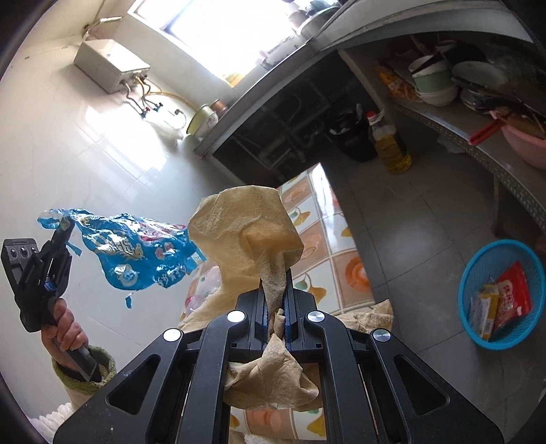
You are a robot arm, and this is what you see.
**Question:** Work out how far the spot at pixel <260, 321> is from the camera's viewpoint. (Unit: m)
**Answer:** I'd estimate 0.080 meters.

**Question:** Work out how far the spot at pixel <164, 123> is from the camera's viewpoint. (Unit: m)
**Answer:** I'd estimate 0.954 meters.

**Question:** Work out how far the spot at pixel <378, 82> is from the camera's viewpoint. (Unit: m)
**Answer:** I'd estimate 0.645 meters.

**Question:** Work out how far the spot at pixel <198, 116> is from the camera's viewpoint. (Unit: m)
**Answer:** I'd estimate 1.043 meters.

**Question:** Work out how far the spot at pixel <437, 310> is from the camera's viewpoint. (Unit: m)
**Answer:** I'd estimate 0.458 meters.

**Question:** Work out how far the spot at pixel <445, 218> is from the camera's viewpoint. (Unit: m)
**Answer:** I'd estimate 0.594 meters.

